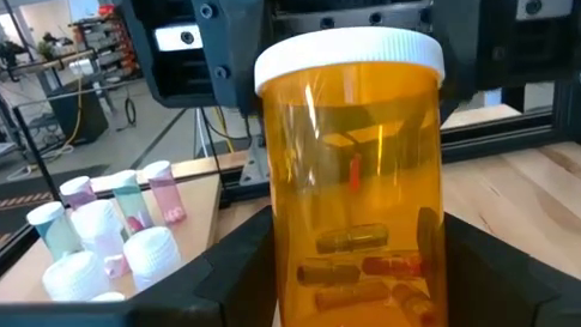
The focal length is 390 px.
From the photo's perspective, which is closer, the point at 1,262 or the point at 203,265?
the point at 203,265

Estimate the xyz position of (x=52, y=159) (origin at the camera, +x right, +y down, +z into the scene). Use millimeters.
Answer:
(-2034, -33, 3455)

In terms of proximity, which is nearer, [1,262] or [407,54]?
[407,54]

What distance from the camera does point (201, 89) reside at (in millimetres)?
170

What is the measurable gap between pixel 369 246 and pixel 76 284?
0.243 metres

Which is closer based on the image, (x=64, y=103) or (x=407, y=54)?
(x=407, y=54)

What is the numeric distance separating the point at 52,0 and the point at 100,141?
1.496m

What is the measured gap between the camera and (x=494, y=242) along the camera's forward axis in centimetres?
7.8

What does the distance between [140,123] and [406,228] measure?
4.207 meters

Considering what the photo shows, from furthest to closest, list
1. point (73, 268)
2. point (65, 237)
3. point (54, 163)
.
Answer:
point (54, 163) → point (65, 237) → point (73, 268)

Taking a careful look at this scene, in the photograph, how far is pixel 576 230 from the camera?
1.099 feet

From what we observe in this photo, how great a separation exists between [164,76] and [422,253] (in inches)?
5.34

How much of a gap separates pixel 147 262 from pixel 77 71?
14.431 ft

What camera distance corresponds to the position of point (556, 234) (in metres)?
0.338

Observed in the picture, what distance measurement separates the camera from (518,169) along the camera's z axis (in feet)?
1.485

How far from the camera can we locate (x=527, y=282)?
0.062 meters

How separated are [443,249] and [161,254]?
0.230 metres

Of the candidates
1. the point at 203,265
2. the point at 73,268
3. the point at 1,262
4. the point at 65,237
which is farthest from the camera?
the point at 1,262

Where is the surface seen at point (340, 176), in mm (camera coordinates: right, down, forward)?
(10, 3, 79)

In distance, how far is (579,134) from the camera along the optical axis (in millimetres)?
476

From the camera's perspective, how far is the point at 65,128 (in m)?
3.744

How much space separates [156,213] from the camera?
0.438 m

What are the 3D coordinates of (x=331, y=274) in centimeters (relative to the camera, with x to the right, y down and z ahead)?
(0.8, 2.3, 7.9)
